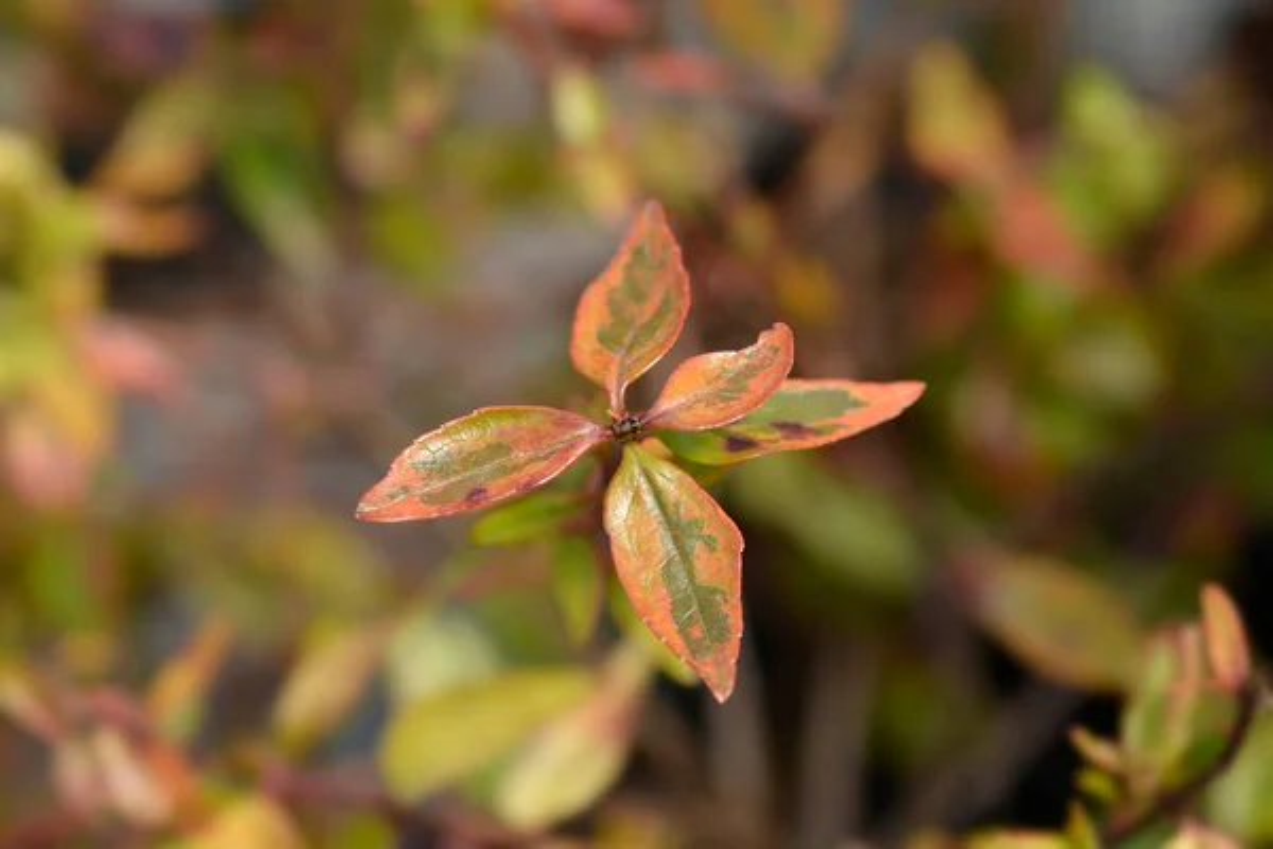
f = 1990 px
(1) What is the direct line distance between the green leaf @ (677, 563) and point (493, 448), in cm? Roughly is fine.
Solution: 2 cm
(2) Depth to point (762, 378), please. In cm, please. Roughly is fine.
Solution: 20 cm
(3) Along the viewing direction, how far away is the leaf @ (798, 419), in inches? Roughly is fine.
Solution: 8 in
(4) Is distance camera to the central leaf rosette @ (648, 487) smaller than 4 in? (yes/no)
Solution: No
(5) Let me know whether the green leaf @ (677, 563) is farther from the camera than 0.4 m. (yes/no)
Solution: No
